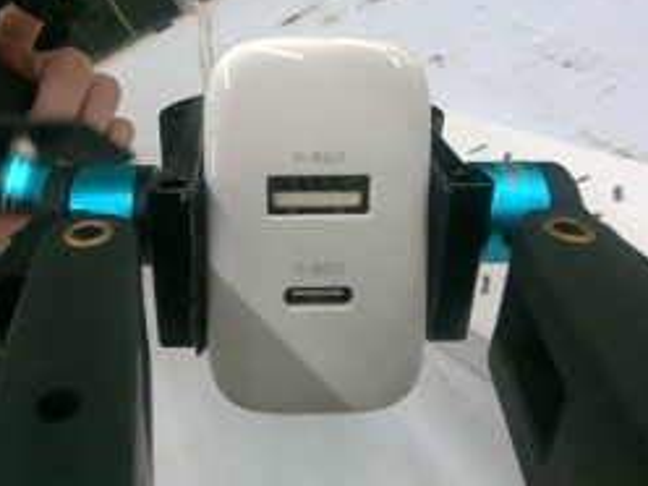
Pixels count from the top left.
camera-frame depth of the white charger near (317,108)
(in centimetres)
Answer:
8.7 centimetres
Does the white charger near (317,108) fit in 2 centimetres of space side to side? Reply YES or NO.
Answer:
NO
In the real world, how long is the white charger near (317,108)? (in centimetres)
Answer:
5.9 centimetres
